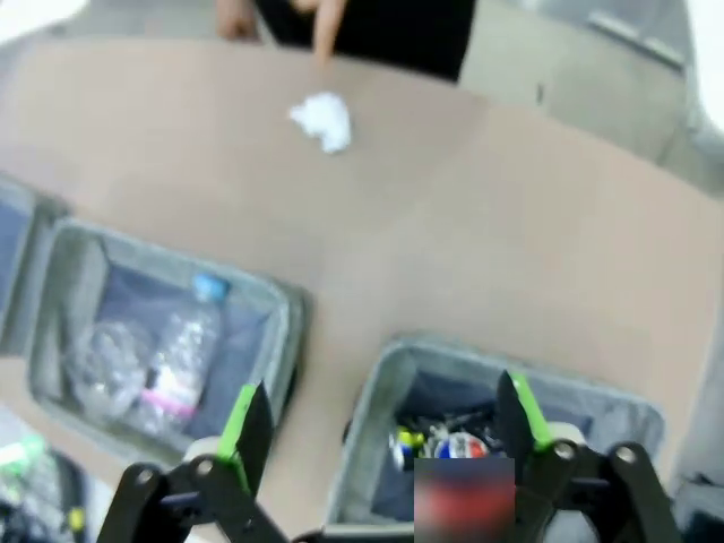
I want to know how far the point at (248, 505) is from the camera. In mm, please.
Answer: ~81 mm.
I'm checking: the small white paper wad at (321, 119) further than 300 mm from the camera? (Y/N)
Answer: Y.
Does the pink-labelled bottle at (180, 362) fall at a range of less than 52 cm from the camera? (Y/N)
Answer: Y.
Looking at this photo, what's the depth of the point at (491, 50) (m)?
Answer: ~1.371 m.
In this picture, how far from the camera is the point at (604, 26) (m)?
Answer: ~1.338 m.
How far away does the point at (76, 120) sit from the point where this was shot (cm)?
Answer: ~47.6 cm.
